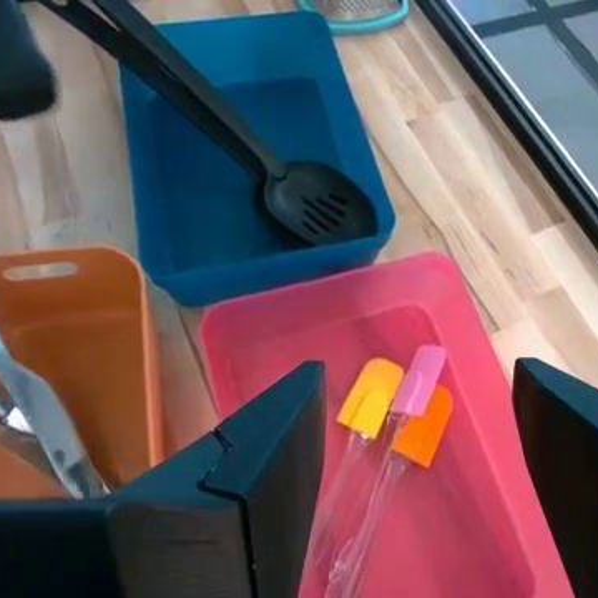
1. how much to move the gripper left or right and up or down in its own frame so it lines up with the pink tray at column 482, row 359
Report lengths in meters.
right by 0.062 m and down by 0.124 m
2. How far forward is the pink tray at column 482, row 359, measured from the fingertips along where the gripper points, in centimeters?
approx. 24.9 cm
